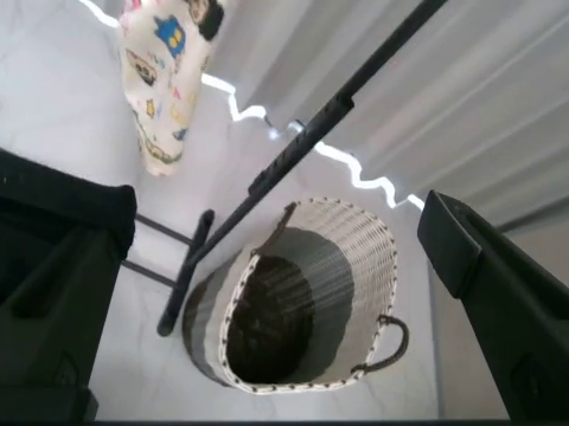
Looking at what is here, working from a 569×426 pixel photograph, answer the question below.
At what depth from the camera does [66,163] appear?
1.041m

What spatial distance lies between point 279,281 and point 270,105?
72.5cm

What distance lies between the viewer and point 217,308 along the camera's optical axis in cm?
71.8

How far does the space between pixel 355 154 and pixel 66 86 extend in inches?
43.83

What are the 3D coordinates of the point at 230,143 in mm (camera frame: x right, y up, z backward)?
(-200, 252, -1377)

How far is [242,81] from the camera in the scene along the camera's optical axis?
1442mm

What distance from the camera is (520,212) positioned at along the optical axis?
169.3 cm

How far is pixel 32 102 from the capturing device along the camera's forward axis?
1.058m

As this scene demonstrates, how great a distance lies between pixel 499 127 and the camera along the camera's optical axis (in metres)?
1.401

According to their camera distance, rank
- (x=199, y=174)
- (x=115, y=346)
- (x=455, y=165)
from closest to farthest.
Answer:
(x=115, y=346) → (x=199, y=174) → (x=455, y=165)

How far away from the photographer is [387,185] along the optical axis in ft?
5.710

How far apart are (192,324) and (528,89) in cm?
124.0

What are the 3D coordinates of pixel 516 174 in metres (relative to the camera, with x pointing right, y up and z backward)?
(0.892, 0.150, -1.560)

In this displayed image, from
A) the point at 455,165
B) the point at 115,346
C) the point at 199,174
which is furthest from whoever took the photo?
the point at 455,165

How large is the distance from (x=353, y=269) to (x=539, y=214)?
1.023m

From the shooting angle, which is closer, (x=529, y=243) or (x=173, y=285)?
(x=173, y=285)

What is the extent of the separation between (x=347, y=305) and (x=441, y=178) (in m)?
0.894

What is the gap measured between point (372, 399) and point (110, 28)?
157.4cm

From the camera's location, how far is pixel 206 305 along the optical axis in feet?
2.694

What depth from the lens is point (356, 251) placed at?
1.039 meters

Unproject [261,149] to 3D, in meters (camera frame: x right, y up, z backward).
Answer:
(-0.092, 0.240, -1.442)

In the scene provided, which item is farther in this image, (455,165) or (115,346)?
(455,165)

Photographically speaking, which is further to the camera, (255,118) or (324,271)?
(255,118)
